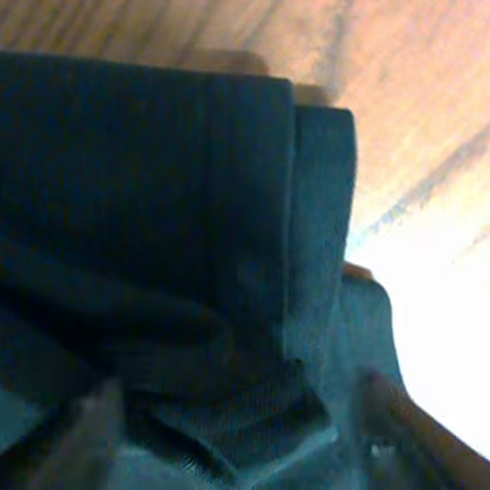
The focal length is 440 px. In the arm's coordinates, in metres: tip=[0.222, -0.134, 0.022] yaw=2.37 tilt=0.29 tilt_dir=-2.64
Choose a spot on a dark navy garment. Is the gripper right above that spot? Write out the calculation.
Dark navy garment: pixel (76, 213)
Going straight down, the gripper lands at: (227, 367)
Offset right in the image ≈ -0.037 m
Offset up in the image ≈ 0.039 m
Image right, in the arm's axes = (cos(yaw), sin(yaw)) = (cos(2.37), sin(2.37)) = (-0.717, 0.697)
Image up, in the arm's axes = (-sin(yaw), cos(yaw)) = (-0.697, -0.717)
Move = offset right × image right + offset up × image up = -0.037 × (-0.717, 0.697) + 0.039 × (-0.697, -0.717) = (-0.001, -0.054) m
Goal = tip + move = (0.222, -0.134) + (-0.001, -0.054) = (0.221, -0.188) m
Length of the move = √((-0.001)² + (-0.054)²) = 0.054 m
Lined up (within 0.02 m)? 0.054 ≥ 0.02, so no
